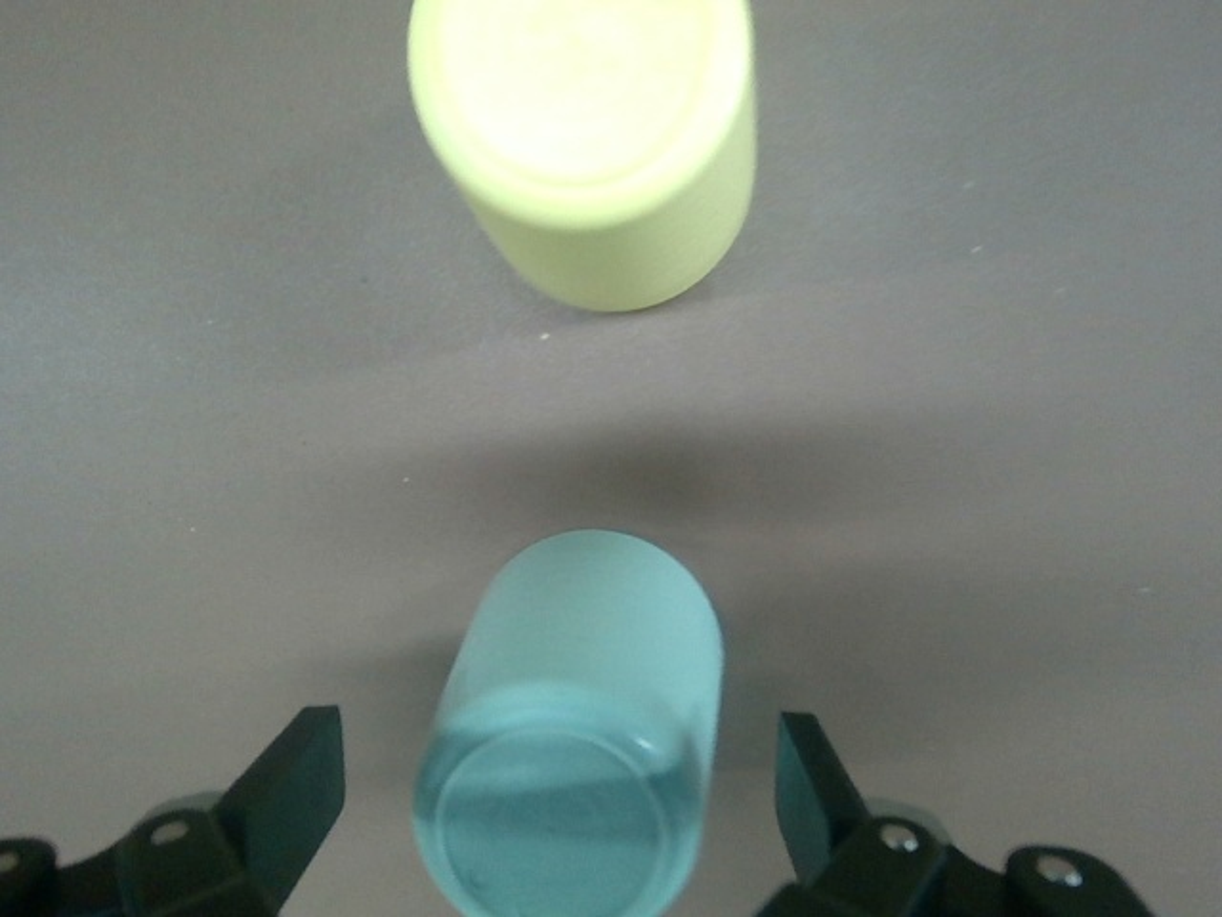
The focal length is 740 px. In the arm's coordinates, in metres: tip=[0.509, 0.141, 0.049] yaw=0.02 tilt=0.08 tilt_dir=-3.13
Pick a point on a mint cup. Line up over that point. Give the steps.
Mint cup: at (573, 736)
Where the gripper would land: (567, 730)
Offset right in the image ≈ 0.005 m
Offset up in the image ≈ 0.014 m
Image right, in the arm's axes = (cos(yaw), sin(yaw)) = (cos(0.02), sin(0.02)) = (1.000, 0.020)
Image up, in the arm's axes = (-sin(yaw), cos(yaw)) = (-0.020, 1.000)
Move = offset right × image right + offset up × image up = 0.005 × (1.000, 0.020) + 0.014 × (-0.020, 1.000) = (0.005, 0.014) m
New position = tip + move = (0.509, 0.141) + (0.005, 0.014) = (0.514, 0.155) m
Length of the move = √(0.005² + 0.014²) = 0.015 m
Lined up to begin with (within 0.02 m)? 0.015 < 0.02, so yes
